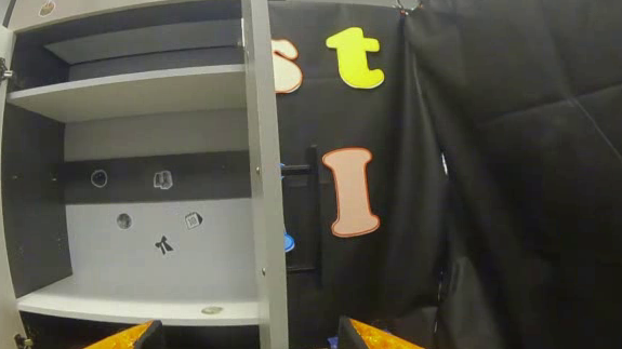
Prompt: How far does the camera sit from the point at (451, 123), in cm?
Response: Maybe 93.1 cm.

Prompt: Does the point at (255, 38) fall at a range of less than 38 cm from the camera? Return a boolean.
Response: true

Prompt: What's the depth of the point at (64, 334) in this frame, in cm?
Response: Somewhere near 51.0 cm.

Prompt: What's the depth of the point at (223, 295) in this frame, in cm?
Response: I'd say 63.4 cm.

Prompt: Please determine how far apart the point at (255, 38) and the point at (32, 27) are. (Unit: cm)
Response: Somewhere around 50.2 cm.

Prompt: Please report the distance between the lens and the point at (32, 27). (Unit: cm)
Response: Around 41.2 cm.

